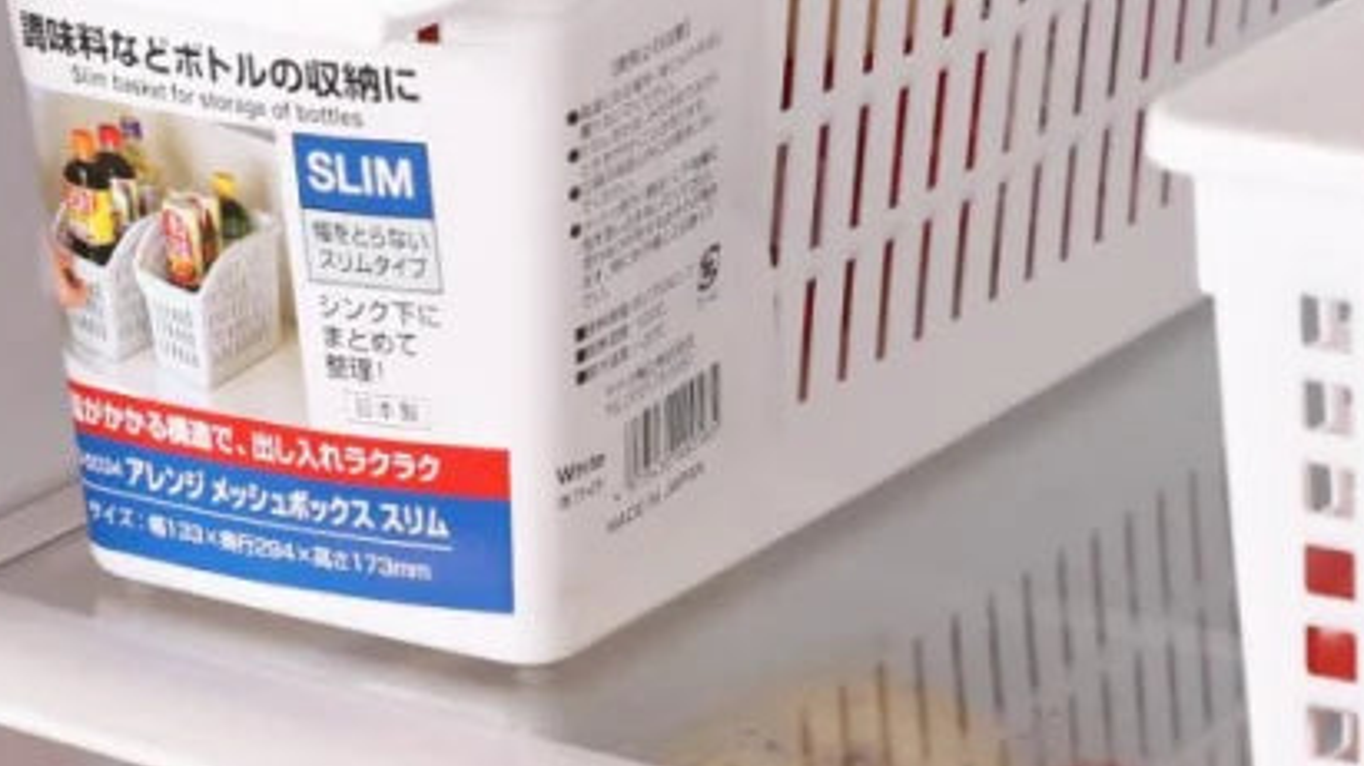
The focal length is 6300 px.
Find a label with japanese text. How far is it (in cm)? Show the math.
Position in the image: (280, 303)
Opposite edges: (147, 18), (413, 601)
Size in pixels = √((413 - 147)² + (601 - 18)²) = 641 px
True size ≈ 10.0 cm
Distance = focal length × true size / size in pixels = 6300 × 10.0 / 641 = 98.3 cm
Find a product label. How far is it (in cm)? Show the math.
Position in the image: (419, 293)
Opposite edges: (68, 326), (758, 253)
Size in pixels = √((758 - 68)² + (326 - 253)²) = 694 px
True size ≈ 10.8 cm
Distance = focal length × true size / size in pixels = 6300 × 10.8 / 694 = 98.0 cm
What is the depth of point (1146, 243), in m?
1.121
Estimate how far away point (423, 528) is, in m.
0.987
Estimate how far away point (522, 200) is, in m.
0.957
